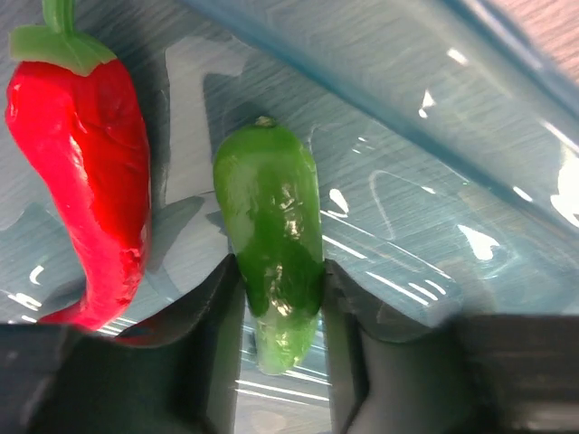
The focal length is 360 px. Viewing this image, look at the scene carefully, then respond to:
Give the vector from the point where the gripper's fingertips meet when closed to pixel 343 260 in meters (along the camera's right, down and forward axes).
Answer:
(0.028, 0.001, 0.018)

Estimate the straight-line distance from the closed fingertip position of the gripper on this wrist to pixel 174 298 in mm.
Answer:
70

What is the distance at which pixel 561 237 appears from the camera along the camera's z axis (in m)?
0.161

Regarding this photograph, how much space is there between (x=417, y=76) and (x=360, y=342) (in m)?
0.083

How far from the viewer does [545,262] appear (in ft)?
0.569

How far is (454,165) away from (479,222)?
37mm

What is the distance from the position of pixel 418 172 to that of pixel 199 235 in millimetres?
93

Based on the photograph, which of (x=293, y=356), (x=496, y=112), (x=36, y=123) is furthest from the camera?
(x=293, y=356)

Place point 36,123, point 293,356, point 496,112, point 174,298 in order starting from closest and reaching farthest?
point 36,123, point 496,112, point 293,356, point 174,298

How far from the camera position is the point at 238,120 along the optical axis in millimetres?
117

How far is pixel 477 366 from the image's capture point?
0.109ft

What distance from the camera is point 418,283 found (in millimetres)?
182

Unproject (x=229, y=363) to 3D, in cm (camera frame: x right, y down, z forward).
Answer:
(-1.7, 4.2, 10.1)

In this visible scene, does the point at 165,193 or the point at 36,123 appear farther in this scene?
the point at 165,193

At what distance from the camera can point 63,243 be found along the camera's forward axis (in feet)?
0.504

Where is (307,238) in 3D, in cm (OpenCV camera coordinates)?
(0.5, 0.6, 11.6)

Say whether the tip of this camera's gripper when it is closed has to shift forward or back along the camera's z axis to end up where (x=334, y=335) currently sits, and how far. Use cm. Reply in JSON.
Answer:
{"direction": "back", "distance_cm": 4.7}

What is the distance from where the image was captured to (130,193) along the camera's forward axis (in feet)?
0.336

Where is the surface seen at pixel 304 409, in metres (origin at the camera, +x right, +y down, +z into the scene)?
(0.012, 0.157, 0.292)

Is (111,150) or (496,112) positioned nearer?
(111,150)

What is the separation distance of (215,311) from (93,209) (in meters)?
0.046

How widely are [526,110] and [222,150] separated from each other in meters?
0.101

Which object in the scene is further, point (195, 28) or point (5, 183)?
point (5, 183)

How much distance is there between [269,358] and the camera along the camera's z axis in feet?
0.488

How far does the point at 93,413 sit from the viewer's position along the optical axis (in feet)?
0.123

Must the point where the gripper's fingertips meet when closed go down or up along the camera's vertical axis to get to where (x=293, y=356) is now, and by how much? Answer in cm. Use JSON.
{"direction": "down", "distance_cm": 3.8}

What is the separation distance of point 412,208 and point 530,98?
5.5 centimetres
